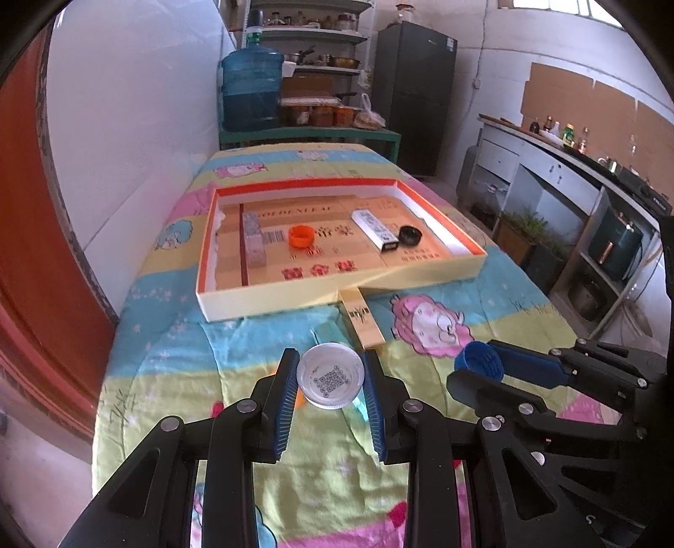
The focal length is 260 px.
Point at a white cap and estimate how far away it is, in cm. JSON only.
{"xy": [331, 372], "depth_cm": 11.7}
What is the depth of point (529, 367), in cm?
11.0
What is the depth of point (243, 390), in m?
0.163
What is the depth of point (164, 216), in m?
0.337
